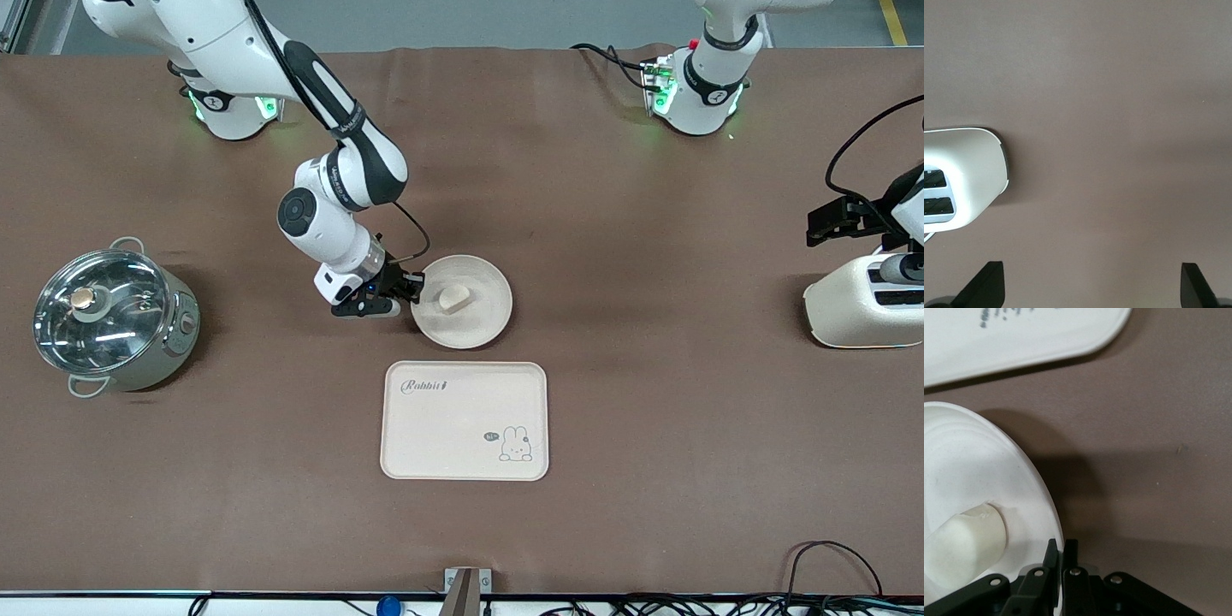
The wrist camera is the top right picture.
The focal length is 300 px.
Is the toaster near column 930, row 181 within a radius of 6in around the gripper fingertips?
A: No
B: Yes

A

